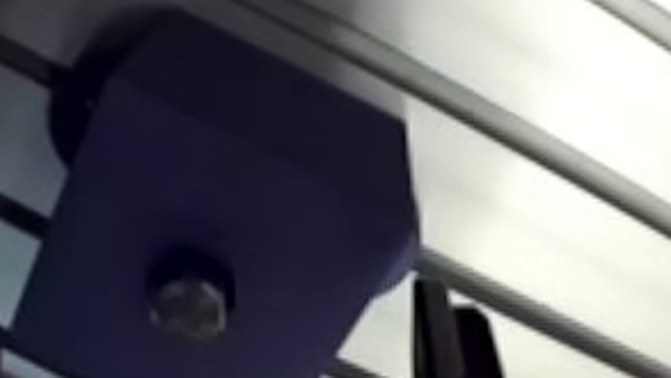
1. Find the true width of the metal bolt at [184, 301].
1.7 cm.
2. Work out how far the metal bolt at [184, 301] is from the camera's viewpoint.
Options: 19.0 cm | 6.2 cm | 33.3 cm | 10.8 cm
19.0 cm
